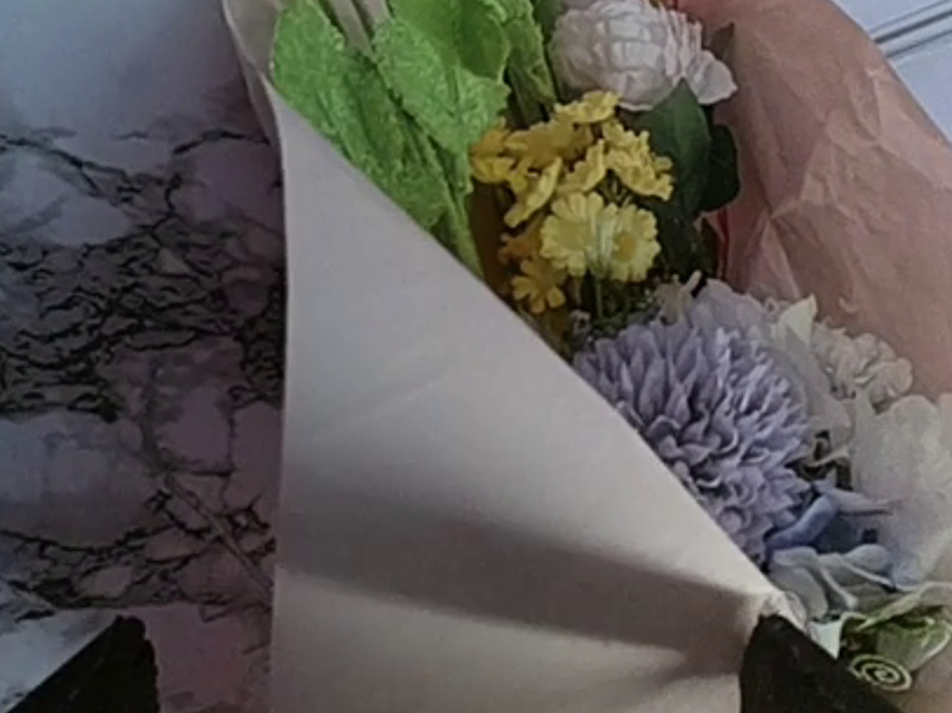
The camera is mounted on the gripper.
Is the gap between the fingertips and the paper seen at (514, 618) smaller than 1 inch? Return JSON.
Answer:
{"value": true}
